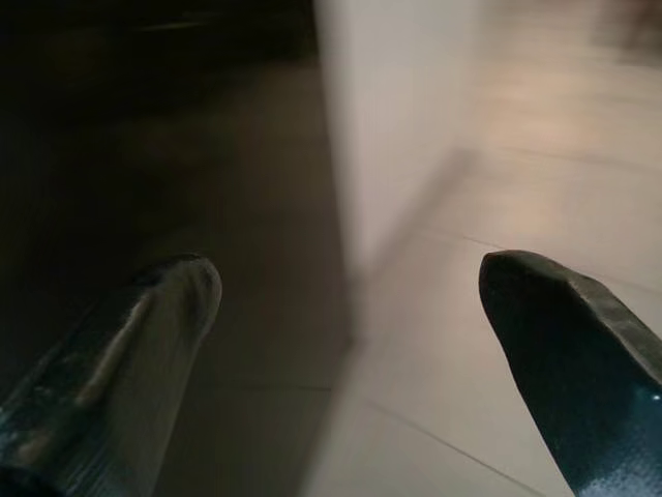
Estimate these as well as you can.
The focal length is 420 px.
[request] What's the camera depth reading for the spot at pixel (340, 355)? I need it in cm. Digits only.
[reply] 83.5
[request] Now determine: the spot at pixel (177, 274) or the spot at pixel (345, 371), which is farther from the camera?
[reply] spot at pixel (345, 371)
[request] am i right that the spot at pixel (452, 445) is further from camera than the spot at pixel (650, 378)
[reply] Yes.
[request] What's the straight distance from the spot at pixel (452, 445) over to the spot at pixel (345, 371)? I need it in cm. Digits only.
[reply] 24.9
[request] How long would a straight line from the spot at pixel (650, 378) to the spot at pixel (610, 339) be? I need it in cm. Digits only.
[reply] 0.7
